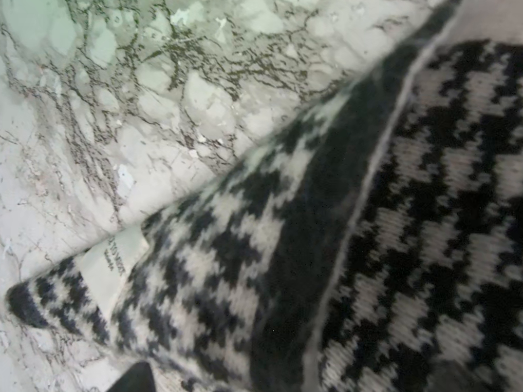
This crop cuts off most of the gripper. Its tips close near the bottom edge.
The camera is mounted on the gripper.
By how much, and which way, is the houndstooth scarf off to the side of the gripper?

2.6 inches to the right

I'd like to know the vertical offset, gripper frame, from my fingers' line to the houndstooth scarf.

1.5 inches up

